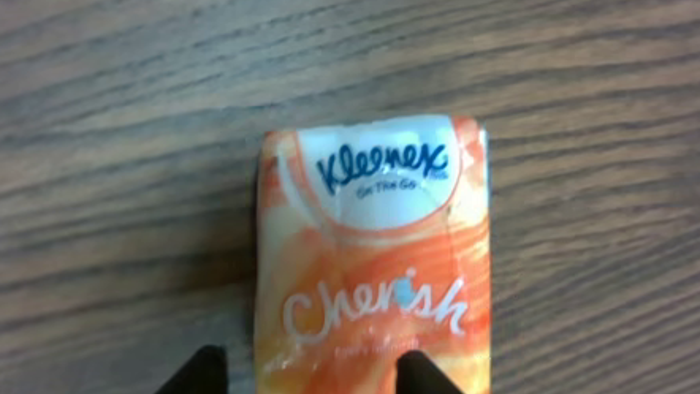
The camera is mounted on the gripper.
Now find how far pixel column 390, row 299 is from pixel column 531, row 37.
A) 2.3 cm
B) 4.5 cm
C) 17.3 cm
D) 8.8 cm
Answer: D)
Order pixel column 624, row 263 and pixel column 390, row 299 by distance to the camera: which is closest?
A) pixel column 624, row 263
B) pixel column 390, row 299
Answer: B)
As seen in the photo, which lies farther from the camera: pixel column 494, row 201 or pixel column 319, row 203?
A) pixel column 319, row 203
B) pixel column 494, row 201
Answer: B)
How far are pixel column 274, row 386 and pixel column 494, row 201 from each other?
A) 12.8 cm
B) 7.8 cm
Answer: B)
Is pixel column 274, row 386 in front of pixel column 531, row 37, as seen from the camera?
A) Yes
B) No
Answer: A)
Checking: how far is pixel column 624, row 263 from pixel column 13, row 339?
A) 16.9 cm
B) 7.4 cm
C) 11.1 cm
Answer: A)
Report the depth value at pixel column 13, row 339.
A) 6.0 cm
B) 12.2 cm
Answer: B)
